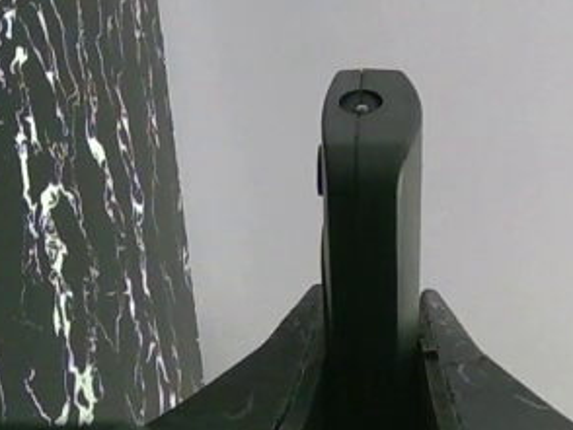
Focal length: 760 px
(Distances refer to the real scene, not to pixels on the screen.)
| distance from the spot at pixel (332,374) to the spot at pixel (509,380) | 2.4 cm. |
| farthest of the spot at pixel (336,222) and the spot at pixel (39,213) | The spot at pixel (39,213). |
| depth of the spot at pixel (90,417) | 46.8 cm. |
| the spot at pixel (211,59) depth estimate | 74.5 cm. |
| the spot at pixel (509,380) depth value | 9.4 cm. |
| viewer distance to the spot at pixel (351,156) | 9.4 cm. |
